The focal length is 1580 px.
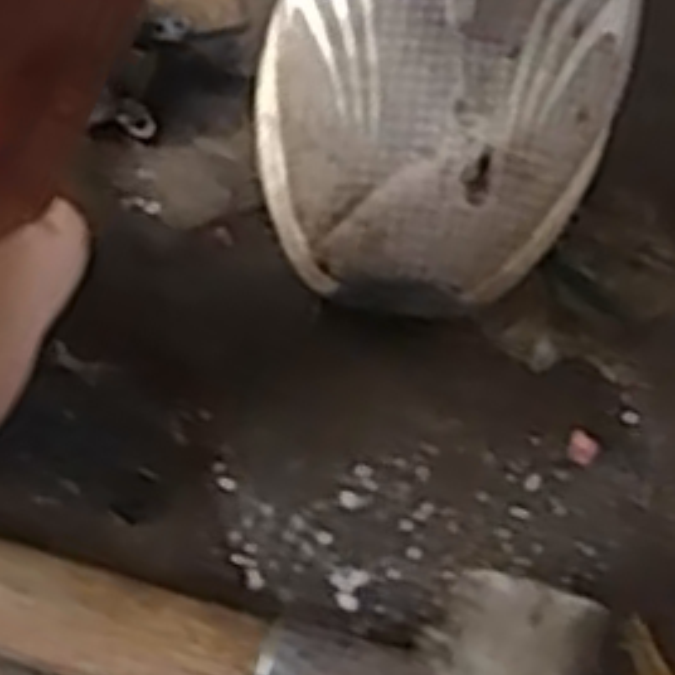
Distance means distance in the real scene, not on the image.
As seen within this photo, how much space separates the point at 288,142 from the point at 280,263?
42 mm

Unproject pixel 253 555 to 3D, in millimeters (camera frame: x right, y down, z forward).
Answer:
(-24, 63, 451)

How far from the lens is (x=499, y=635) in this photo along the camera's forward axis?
16.19 inches

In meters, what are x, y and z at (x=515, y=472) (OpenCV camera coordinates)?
(0.051, 0.039, 0.464)

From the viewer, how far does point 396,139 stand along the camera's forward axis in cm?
44.3

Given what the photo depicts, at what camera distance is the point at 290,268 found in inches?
18.87

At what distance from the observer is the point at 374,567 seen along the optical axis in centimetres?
45.2

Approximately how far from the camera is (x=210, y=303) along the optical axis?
18.73 inches

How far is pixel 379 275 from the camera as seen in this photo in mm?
446

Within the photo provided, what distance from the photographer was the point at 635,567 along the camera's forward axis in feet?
1.508

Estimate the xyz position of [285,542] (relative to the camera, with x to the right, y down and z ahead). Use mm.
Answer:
(-15, 59, 452)

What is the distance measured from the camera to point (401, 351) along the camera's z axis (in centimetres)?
47.5

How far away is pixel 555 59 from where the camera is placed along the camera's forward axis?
0.455 m

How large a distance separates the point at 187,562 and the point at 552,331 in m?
0.127
